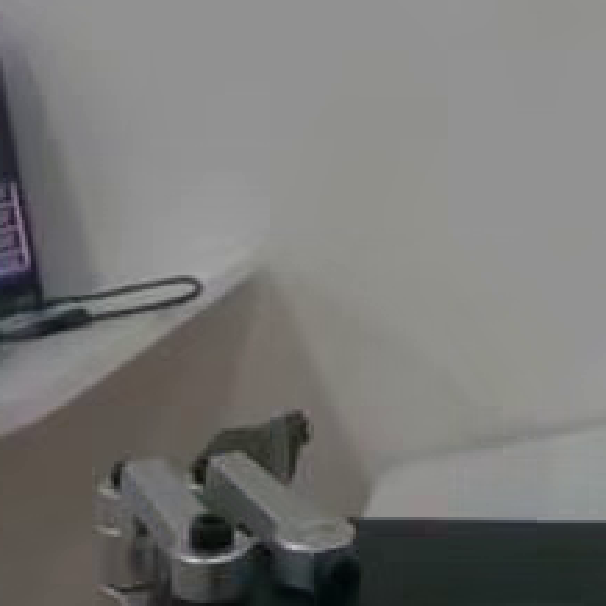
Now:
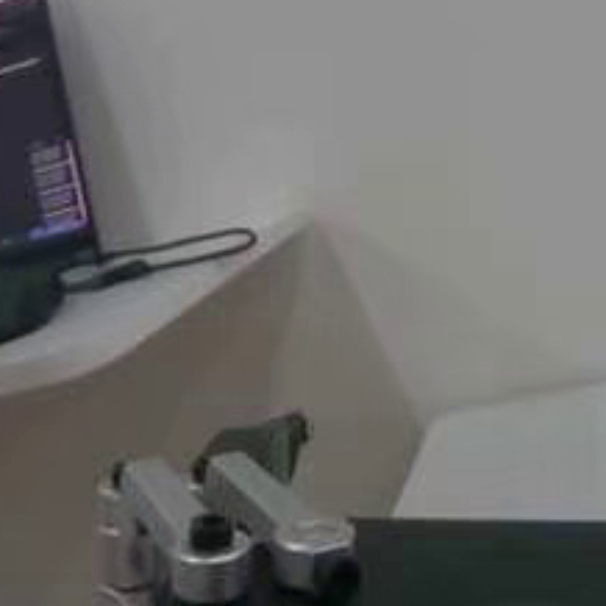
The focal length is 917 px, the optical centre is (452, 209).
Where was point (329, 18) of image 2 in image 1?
[283, 63]
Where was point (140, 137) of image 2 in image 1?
[88, 179]
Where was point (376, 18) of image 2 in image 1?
[331, 64]
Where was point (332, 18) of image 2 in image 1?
[286, 63]
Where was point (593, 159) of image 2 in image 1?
[547, 211]
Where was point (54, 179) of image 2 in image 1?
out of view
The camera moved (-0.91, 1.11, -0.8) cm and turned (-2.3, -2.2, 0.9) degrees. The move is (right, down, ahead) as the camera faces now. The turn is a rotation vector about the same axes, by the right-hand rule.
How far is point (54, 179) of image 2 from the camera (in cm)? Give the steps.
Same point in image 1: out of view, so can't triangulate
Depth ~ 78.0 cm
